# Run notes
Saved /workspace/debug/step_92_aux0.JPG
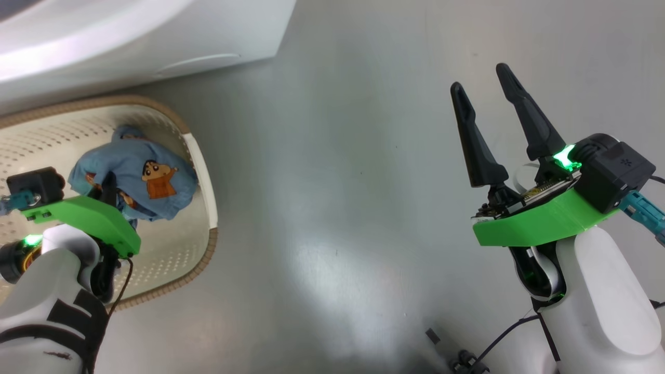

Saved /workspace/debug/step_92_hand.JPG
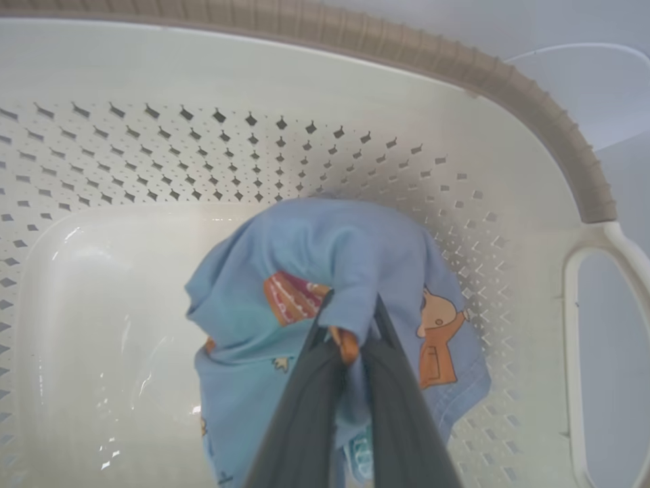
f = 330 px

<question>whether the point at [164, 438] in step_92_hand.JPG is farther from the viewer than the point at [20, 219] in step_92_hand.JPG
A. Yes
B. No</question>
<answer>A</answer>
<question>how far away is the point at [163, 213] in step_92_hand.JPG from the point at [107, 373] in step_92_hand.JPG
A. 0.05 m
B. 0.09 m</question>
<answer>B</answer>
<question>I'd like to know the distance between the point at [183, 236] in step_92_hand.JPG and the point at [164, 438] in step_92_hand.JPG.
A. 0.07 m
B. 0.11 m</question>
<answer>B</answer>
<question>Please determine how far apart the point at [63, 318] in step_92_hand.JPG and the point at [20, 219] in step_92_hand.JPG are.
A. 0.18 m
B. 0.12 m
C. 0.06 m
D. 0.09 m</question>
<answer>C</answer>
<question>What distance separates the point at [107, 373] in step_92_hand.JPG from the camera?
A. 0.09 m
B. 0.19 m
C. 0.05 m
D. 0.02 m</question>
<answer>B</answer>
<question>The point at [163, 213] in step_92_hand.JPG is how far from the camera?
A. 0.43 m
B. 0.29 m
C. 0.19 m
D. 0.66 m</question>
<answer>C</answer>
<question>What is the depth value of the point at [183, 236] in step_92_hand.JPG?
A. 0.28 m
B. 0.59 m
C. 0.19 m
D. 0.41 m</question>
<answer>C</answer>
